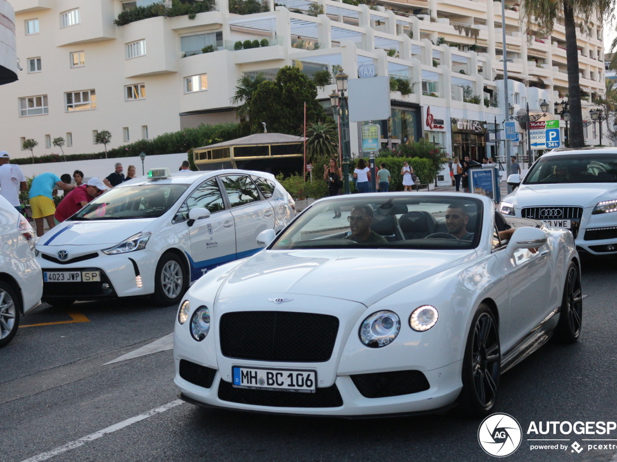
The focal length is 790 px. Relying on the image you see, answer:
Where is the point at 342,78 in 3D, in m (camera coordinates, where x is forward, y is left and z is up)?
(27.47, -1.18, 5.31)

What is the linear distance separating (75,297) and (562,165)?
752 cm

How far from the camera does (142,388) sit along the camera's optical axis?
19.0 feet

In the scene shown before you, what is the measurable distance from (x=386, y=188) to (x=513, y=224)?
71.9 ft

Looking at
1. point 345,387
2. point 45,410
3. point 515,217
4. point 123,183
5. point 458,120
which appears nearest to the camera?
point 345,387

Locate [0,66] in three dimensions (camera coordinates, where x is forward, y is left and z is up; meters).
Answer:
(21.88, 8.55, 4.58)

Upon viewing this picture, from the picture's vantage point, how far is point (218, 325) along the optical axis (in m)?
4.35

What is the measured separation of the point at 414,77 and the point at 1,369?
5056 cm

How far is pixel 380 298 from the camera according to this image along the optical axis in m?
4.22

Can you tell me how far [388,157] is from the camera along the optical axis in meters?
39.6

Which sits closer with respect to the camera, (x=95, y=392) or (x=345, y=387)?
(x=345, y=387)

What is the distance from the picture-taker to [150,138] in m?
54.9

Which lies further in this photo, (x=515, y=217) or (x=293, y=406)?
(x=515, y=217)

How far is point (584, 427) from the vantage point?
14.7 feet

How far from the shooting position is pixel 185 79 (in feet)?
174

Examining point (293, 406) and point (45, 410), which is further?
point (45, 410)

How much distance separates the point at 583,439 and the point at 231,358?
196 cm

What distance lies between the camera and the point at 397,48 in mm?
59355

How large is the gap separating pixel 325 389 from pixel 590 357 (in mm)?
2991

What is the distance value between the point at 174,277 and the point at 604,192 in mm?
5970

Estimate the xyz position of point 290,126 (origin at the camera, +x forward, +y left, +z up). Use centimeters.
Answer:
(4440, 104, 586)

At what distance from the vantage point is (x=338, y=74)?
27560mm

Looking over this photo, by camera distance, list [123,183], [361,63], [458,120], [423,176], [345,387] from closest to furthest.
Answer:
1. [345,387]
2. [123,183]
3. [423,176]
4. [361,63]
5. [458,120]
